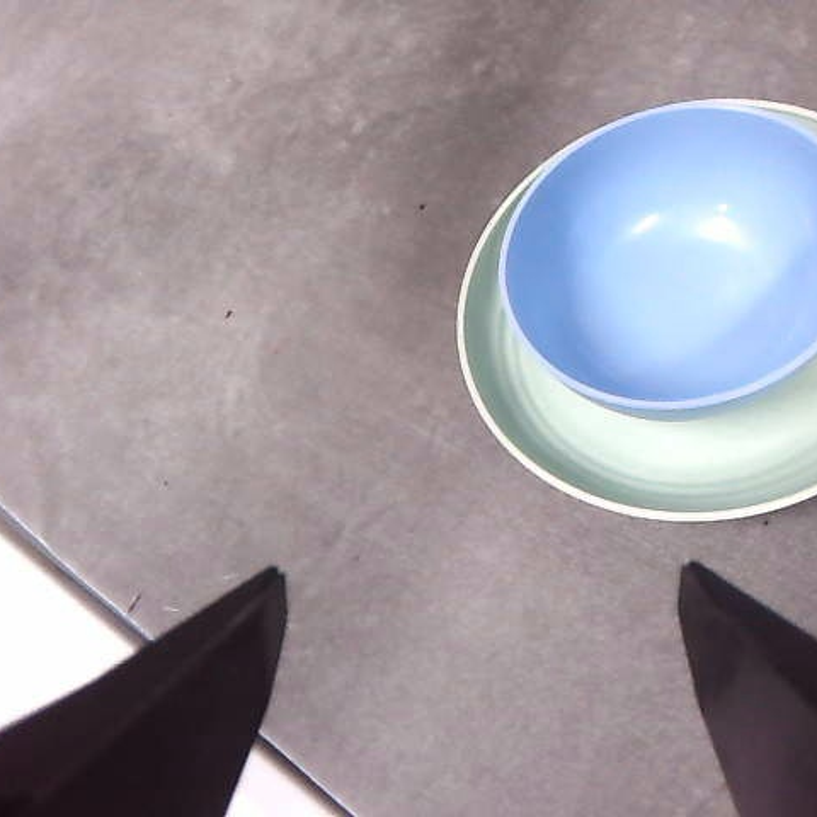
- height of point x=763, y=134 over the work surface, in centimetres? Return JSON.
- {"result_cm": 5.2}
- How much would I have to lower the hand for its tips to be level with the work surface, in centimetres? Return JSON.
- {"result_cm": 19.2}
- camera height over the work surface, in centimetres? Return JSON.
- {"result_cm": 31.1}
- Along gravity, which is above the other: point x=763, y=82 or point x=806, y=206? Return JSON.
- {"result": "point x=806, y=206"}
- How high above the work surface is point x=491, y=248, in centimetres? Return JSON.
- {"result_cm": 1.7}
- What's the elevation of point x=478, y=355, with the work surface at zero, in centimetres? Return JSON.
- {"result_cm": 1.5}
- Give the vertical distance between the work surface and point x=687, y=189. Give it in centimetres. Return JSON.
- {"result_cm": 1.7}
